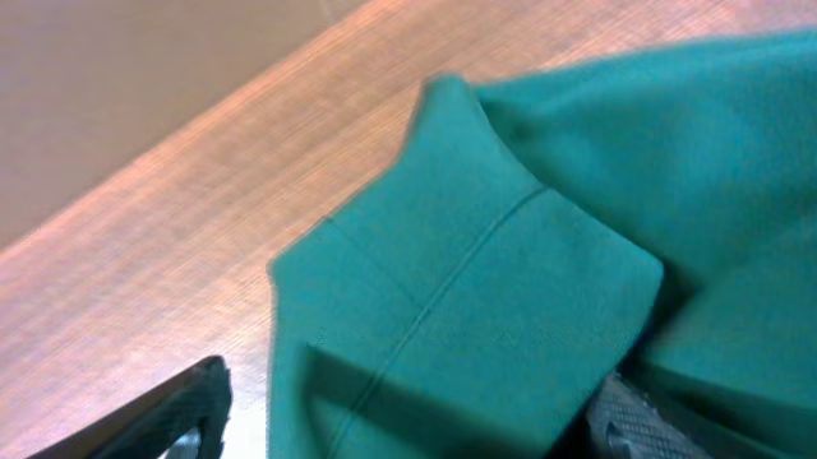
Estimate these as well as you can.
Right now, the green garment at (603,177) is 10.3 cm from the gripper tips.
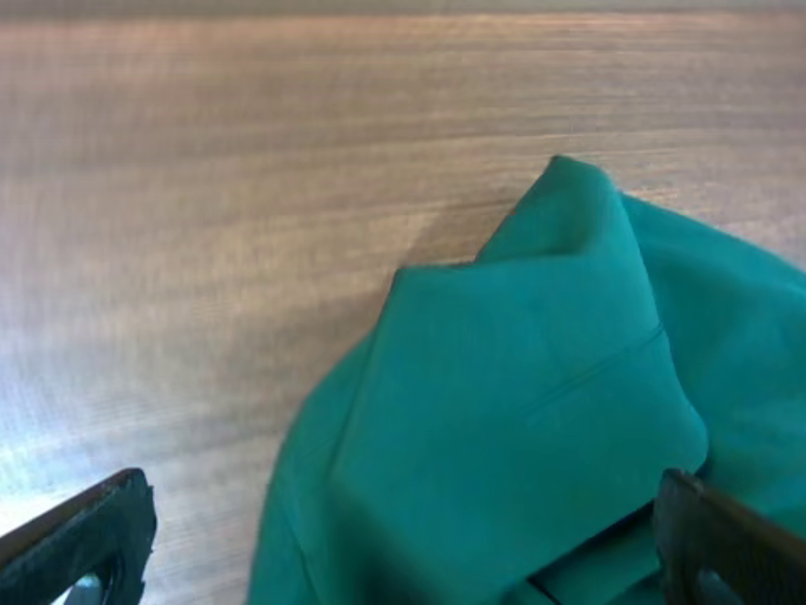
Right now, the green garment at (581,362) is 8.7 cm from the gripper tips.
